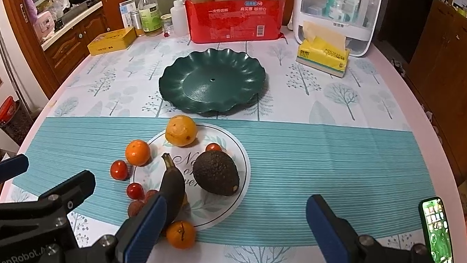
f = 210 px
1. Suppose something hits the avocado at (214, 170) on the side opposite the yellow tissue pack at (318, 54). Does the avocado at (214, 170) move right or left in the image?
right
2. Leave the leftmost of the two items and take the other. Which one gets taken, the avocado at (214, 170) or the yellow tissue pack at (318, 54)?
the yellow tissue pack
